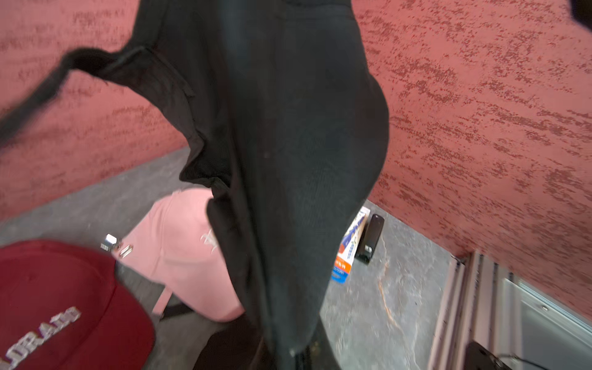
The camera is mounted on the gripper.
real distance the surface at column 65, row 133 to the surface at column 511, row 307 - 93.0 cm
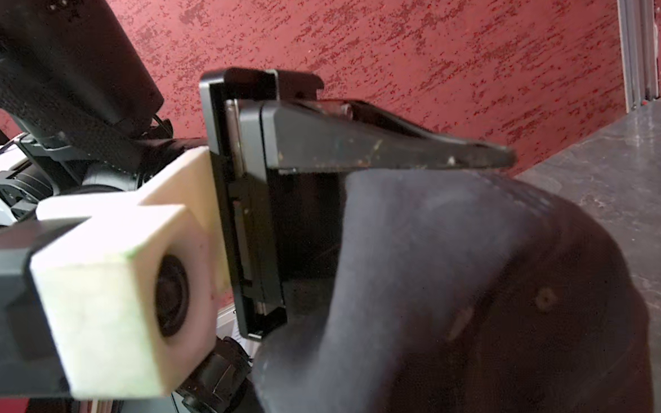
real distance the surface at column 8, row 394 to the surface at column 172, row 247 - 4.1 cm
